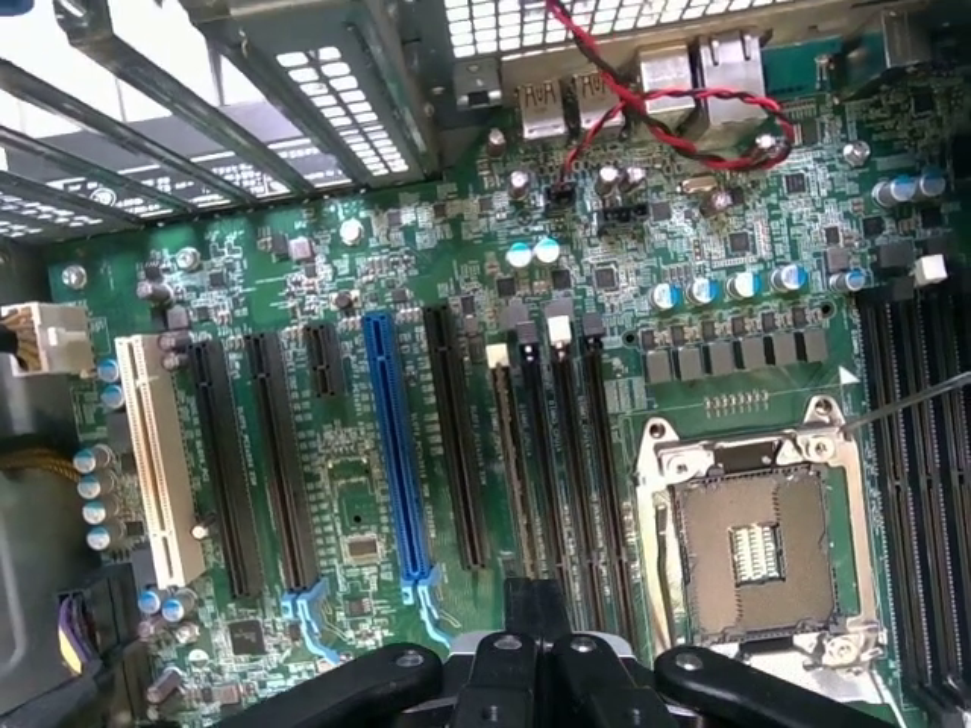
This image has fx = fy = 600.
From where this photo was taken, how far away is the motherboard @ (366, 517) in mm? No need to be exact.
212 millimetres
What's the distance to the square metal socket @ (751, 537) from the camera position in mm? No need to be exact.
205 millimetres
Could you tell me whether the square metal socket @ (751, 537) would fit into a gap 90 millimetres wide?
yes
